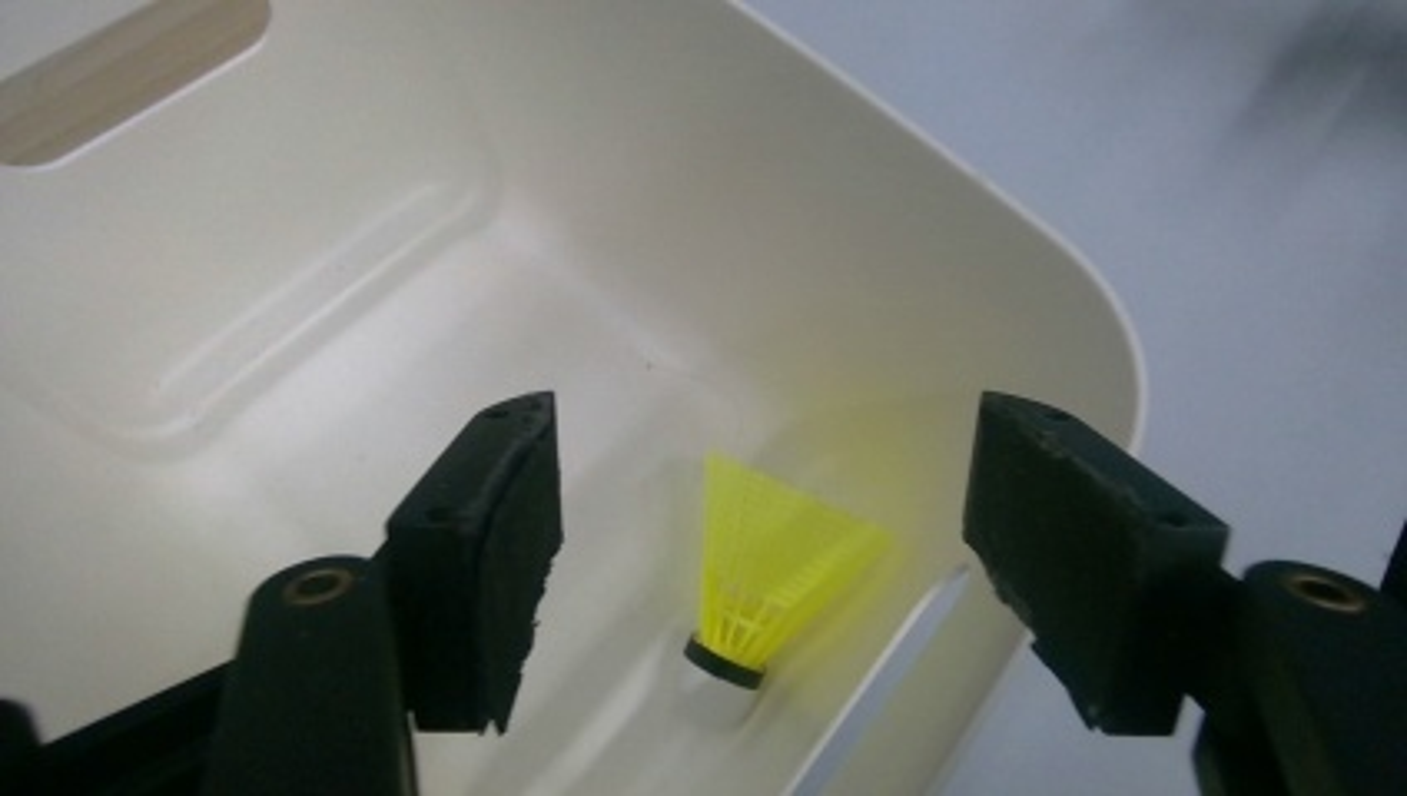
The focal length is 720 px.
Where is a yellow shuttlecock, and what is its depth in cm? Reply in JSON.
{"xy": [788, 548], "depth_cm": 21.5}
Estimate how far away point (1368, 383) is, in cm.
31.3
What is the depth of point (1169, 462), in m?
0.292
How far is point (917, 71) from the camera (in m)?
0.372
